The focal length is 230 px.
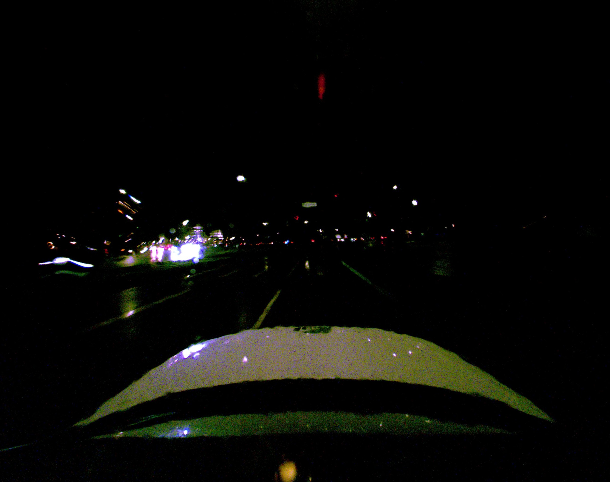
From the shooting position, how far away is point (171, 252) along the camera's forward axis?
43.9 metres

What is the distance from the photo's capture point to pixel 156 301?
6.03 meters

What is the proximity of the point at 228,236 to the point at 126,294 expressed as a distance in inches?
653

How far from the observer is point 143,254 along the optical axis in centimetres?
3948

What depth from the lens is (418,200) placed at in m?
33.9

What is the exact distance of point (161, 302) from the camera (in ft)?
19.8

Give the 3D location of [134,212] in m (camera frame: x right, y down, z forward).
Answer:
(-19.96, -3.06, 26.15)

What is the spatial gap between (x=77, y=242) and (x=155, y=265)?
5481 cm

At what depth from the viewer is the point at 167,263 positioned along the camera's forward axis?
1704 centimetres

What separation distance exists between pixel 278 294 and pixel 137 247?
141 ft

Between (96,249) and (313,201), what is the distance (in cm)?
2511

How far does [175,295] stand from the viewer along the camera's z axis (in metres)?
6.74

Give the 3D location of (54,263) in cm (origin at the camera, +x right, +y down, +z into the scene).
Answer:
(-2019, 186, 1807)

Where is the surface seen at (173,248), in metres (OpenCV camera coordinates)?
(-26.42, 1.65, 44.30)

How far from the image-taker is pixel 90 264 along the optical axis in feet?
65.6

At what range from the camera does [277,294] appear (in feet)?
22.1
